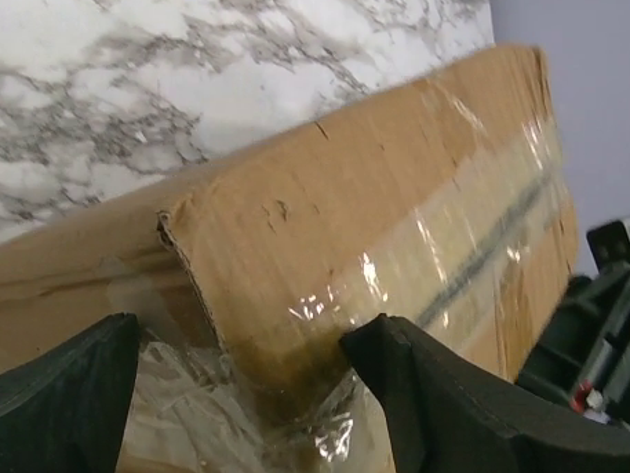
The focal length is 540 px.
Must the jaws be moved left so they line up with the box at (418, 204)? nope
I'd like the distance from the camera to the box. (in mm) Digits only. 189
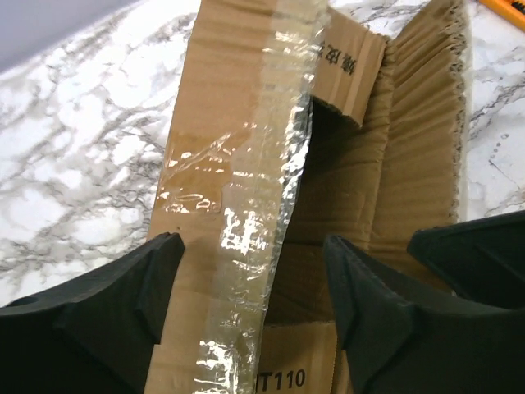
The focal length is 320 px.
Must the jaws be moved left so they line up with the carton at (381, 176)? nope
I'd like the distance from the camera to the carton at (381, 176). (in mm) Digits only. 213
